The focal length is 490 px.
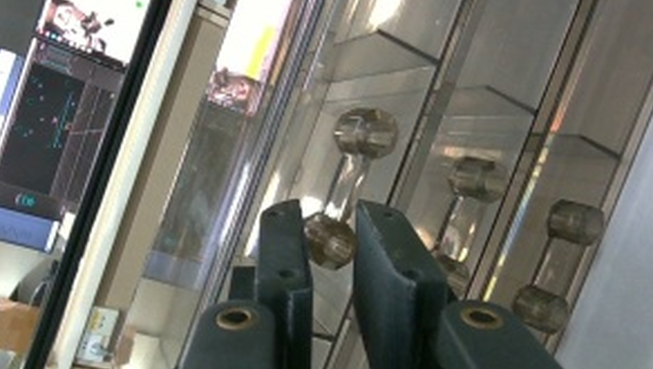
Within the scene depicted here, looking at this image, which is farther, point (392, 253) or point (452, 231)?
point (452, 231)

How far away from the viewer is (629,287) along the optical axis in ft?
0.451

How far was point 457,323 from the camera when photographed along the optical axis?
0.213 feet

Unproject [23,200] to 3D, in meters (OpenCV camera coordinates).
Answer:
(-0.976, 0.049, 1.484)

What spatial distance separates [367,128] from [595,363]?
100 millimetres

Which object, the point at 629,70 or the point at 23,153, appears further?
the point at 23,153

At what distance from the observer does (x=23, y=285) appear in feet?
9.140

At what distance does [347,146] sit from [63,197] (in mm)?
1660

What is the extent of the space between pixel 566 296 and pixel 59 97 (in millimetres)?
1705

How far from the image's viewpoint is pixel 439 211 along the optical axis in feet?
0.350

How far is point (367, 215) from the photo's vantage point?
0.092 metres

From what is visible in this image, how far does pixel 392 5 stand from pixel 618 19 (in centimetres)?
7.6

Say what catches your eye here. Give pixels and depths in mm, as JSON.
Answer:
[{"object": "drawer knob", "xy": [329, 240], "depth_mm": 96}, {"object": "screen", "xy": [45, 117], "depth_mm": 1504}]

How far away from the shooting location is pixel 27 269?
2923mm

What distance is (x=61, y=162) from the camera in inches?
59.74

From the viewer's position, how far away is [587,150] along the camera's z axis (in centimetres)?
14.0

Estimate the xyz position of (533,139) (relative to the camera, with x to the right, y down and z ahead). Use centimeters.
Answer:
(5.0, -1.1, 12.4)

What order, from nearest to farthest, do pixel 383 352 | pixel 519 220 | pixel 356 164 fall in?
1. pixel 383 352
2. pixel 356 164
3. pixel 519 220
